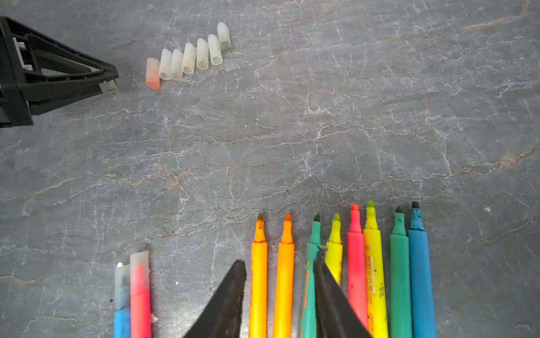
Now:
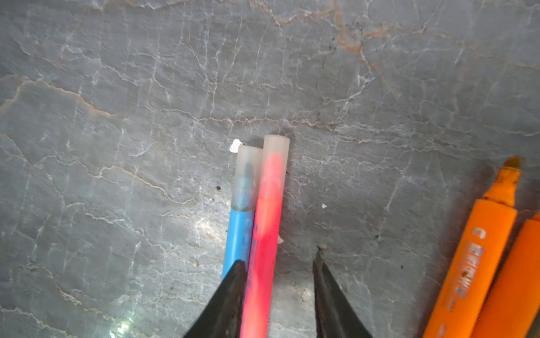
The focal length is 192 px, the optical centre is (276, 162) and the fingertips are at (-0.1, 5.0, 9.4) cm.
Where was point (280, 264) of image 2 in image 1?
[157, 336]
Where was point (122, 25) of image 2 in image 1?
[42, 219]
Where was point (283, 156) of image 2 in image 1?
[144, 263]
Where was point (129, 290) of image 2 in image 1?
out of view
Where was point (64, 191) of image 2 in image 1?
out of view
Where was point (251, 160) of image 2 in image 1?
[125, 273]
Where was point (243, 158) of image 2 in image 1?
[119, 274]
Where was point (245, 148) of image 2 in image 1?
[118, 268]
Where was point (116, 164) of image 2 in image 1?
[39, 315]
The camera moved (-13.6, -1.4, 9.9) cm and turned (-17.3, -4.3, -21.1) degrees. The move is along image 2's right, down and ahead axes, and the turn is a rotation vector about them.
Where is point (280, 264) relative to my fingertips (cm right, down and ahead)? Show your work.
In image 1: (157, 336)
Lens distortion: small
Without the rotation = (157, 336) rotated by (17.3, 4.3, 21.1) degrees = (158, 209)
Disparity in x = 158 − 280 = -122 px
Pixels from centre = 158 − 276 = -118 px
Depth = (focal length × move right − pixels from centre × move ahead) ÷ disparity = (192 × (-13.6) − (-118) × 9.9) ÷ (-122) = (-2611.2 − (-1168.2)) ÷ (-122) = -1443 ÷ (-122) = 11.8 cm
Right of the camera ≈ 0.2 cm
Down from the camera ≈ 5.9 cm
Offset = (right, down, depth) − fingertips = (0.2, 5.9, 11.8) − (-0.1, 5.0, 9.4) = (0.3, 0.9, 2.4) cm
If I closed now, would that point be between the fingertips? no
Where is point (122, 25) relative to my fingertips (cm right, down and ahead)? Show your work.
In image 1: (42, 219)
Lens distortion: small, but non-square pixels can throw off triangulation
Depth ≈ 13.4 cm
Right of the camera ≈ -10.9 cm
Down from the camera ≈ -9.0 cm
Offset = (right, down, depth) − fingertips = (-10.9, -9.0, 13.4) − (-0.1, 5.0, 9.4) = (-10.8, -14.0, 4.0) cm
If I closed now, would that point be between the fingertips? no
